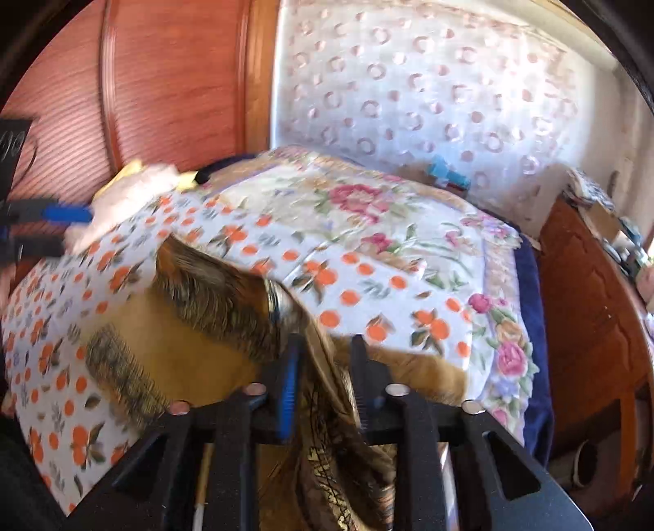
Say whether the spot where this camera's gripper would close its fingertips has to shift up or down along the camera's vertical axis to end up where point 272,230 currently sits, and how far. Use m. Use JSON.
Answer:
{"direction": "up", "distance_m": 0.105}

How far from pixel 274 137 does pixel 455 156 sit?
1.587 meters

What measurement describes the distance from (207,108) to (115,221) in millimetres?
883

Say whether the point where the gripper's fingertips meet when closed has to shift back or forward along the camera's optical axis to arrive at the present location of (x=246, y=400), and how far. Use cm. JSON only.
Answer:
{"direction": "back", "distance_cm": 6.5}

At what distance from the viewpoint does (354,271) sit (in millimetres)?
304

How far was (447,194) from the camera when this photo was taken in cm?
113.7

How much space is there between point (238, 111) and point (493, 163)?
66.73 inches

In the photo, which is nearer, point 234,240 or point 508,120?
point 234,240

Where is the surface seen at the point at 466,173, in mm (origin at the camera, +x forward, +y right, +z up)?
(1555, 1050, 787)

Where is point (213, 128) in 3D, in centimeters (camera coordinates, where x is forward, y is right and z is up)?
(95.2, -52.2, 70.5)

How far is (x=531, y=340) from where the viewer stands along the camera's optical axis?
1.853ft

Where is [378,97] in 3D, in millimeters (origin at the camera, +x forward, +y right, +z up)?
(1496, 392, 1347)

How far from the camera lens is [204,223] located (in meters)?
0.345

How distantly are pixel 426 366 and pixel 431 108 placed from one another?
1902 millimetres

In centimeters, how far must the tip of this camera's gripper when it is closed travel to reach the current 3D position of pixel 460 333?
19.4

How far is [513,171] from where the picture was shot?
133.8cm

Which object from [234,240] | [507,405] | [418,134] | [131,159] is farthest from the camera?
[418,134]

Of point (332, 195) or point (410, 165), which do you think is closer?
point (332, 195)

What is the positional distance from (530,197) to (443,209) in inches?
43.74

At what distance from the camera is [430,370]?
157 mm

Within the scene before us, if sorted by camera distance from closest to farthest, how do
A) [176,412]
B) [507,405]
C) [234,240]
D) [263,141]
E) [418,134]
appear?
1. [176,412]
2. [234,240]
3. [507,405]
4. [418,134]
5. [263,141]

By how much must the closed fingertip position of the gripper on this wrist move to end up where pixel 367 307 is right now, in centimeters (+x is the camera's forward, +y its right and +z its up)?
(13.6, 4.3, 0.7)

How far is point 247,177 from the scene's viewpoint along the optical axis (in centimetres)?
92.4

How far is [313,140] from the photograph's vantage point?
76.97 inches

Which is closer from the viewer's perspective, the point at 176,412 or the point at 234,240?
the point at 176,412

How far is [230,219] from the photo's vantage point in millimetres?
356

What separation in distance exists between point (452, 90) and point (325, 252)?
1793mm
